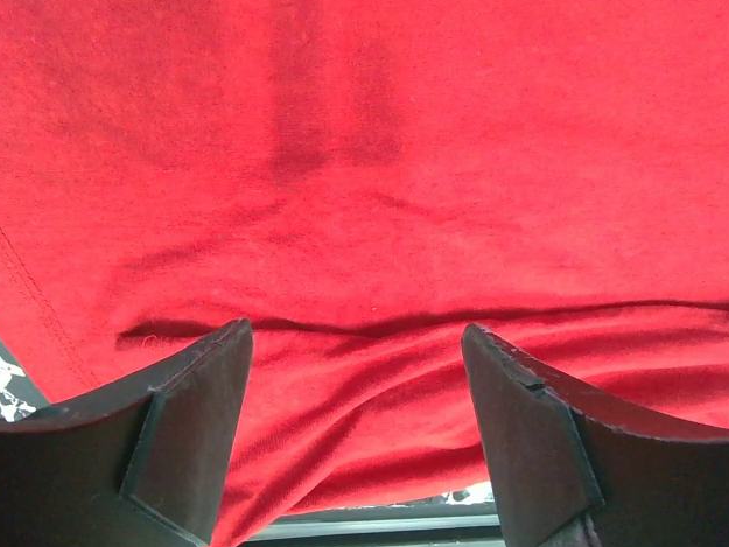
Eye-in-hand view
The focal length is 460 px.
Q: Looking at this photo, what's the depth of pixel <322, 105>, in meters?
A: 0.188 m
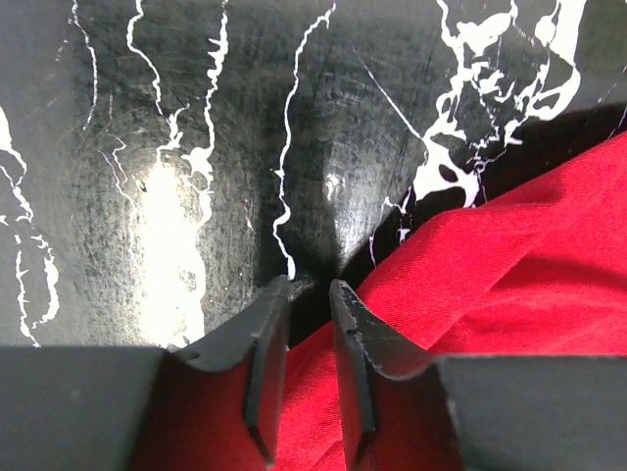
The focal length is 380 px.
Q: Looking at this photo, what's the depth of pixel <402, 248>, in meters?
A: 0.137 m
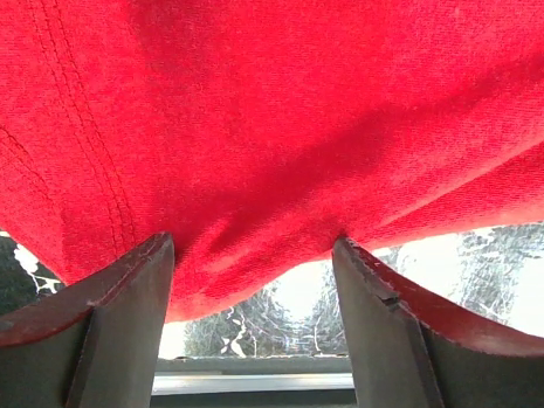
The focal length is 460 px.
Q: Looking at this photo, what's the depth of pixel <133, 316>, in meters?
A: 0.103 m
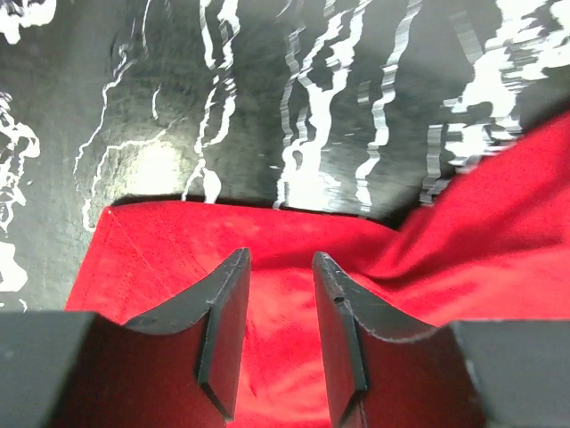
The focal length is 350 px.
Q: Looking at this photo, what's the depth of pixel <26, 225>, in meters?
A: 0.195 m
